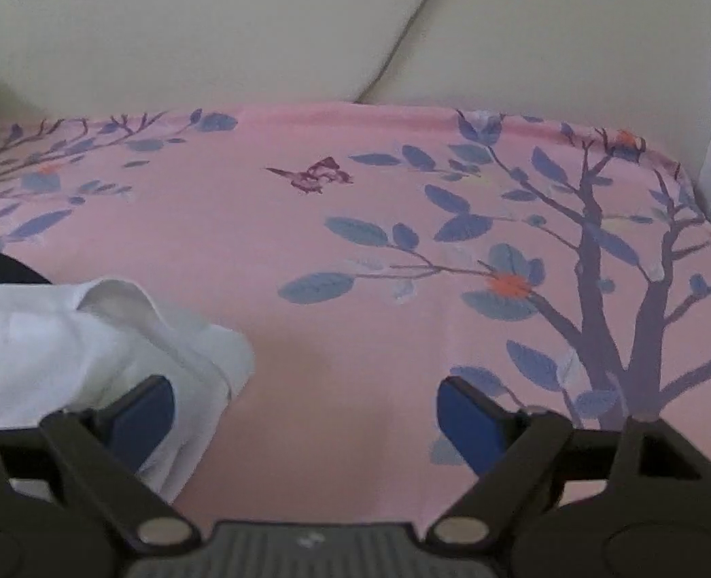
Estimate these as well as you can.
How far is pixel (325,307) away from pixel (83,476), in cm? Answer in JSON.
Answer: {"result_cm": 21.2}
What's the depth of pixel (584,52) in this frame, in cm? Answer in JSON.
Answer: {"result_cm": 40.3}
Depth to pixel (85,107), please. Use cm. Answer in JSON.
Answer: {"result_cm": 51.2}
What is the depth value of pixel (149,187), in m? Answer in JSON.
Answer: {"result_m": 0.387}
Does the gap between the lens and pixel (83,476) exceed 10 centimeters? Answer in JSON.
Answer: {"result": false}
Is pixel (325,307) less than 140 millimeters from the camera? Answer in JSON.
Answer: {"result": false}
